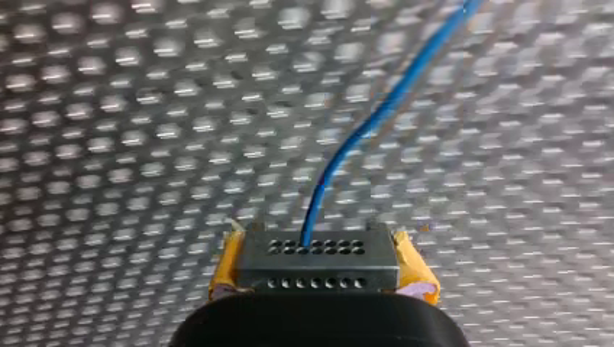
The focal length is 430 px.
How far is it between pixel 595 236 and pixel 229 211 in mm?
214

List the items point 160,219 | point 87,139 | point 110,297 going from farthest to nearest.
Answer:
point 110,297 → point 160,219 → point 87,139

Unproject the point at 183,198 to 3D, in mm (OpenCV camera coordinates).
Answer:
(-72, 8, 251)

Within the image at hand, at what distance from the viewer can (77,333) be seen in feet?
1.071

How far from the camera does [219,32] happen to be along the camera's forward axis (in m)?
0.197

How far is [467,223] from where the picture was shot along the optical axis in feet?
0.829

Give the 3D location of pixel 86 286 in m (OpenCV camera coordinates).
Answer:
(-0.151, 0.069, 0.297)

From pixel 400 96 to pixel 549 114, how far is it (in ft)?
0.241

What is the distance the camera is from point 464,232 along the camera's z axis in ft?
0.842

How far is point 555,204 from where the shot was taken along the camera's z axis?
0.797ft

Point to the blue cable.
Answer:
[348, 145]

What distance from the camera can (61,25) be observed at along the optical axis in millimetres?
198

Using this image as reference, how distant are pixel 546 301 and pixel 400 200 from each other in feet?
0.426

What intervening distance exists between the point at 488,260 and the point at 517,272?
2.1cm

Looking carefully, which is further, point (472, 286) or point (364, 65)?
point (472, 286)

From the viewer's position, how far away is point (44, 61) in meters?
0.208

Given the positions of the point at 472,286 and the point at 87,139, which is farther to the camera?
the point at 472,286

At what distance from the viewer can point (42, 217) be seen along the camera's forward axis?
26.4cm
